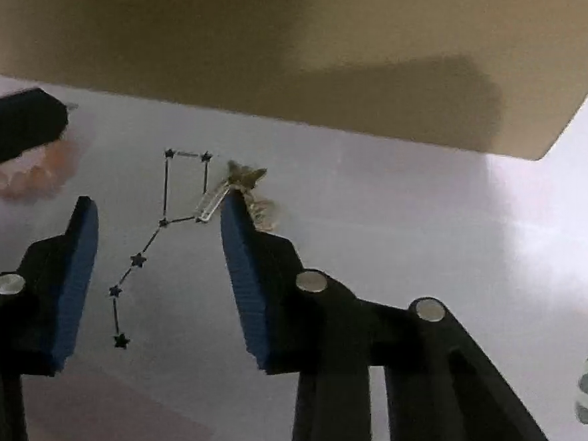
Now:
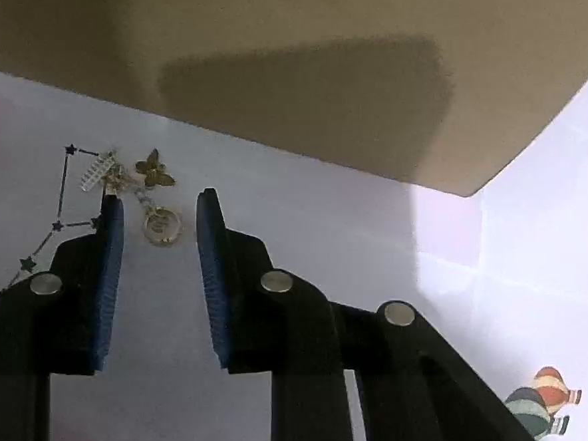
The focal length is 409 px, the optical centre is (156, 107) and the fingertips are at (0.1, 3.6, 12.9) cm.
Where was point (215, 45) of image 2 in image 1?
[288, 44]
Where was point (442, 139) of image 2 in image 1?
[503, 103]
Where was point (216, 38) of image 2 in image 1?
[287, 37]
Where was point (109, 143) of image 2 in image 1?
[205, 144]
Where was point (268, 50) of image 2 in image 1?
[335, 42]
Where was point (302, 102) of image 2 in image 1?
[372, 84]
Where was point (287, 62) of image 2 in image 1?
[353, 50]
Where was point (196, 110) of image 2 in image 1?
[280, 105]
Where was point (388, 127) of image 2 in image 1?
[452, 98]
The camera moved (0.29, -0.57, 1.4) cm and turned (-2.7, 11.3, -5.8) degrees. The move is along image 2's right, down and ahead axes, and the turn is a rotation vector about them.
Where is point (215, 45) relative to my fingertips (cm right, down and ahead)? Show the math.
Match in image 1: (288, 44)
Lens distortion: too large to triangulate
Depth ≈ 11.7 cm
Right of the camera = (x - centre x) × depth / focal length = (215 - 156) × 11.7 / 409 = 1.7 cm
Down from the camera = (y - centre y) × depth / focal length = (45 - 107) × 11.7 / 409 = -1.8 cm
Offset = (right, down, depth) - fingertips = (1.7, -1.8, 11.7) - (0.1, 3.6, 12.9) = (1.6, -5.4, -1.2) cm
Would closing now pinch that exact spot? no
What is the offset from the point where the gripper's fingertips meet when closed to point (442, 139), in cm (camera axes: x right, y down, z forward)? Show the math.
Match in image 1: (503, 103)
Lens distortion: too large to triangulate
Depth ≈ 11.0 cm
Right of the camera ≈ 9.4 cm
Down from the camera ≈ 1.0 cm
Offset = (right, down, depth) - fingertips = (9.4, 1.0, 11.0) - (0.1, 3.6, 12.9) = (9.3, -2.6, -1.9) cm
Would closing now pinch that exact spot? no
